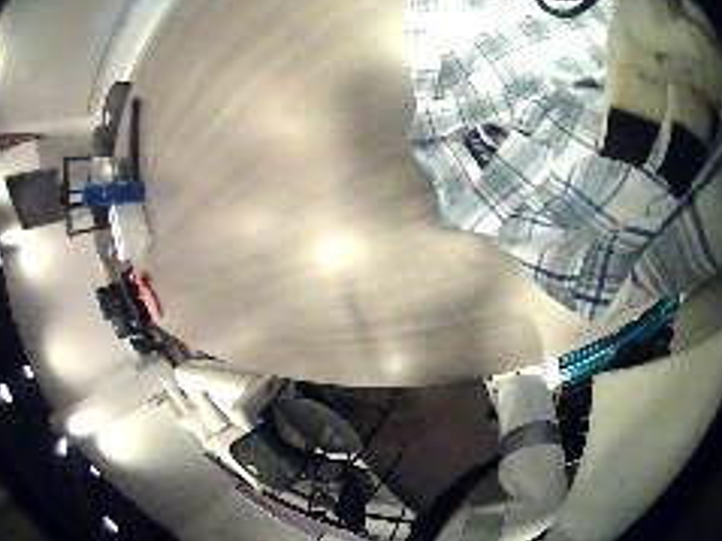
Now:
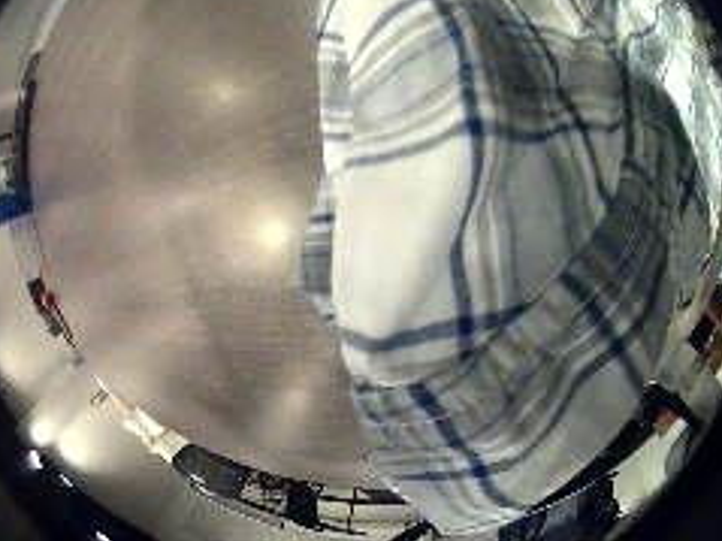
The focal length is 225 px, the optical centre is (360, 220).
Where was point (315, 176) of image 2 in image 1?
[414, 112]
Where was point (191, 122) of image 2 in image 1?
[362, 100]
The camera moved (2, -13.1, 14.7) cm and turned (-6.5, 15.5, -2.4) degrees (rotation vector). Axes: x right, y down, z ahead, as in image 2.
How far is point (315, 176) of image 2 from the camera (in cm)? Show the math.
Match in image 1: (414, 112)
Lens distortion: too large to triangulate
Depth ~ 8.2 cm
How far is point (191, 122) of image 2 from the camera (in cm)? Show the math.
Match in image 1: (362, 100)
Lens distortion: too large to triangulate
Depth ~ 8.3 cm
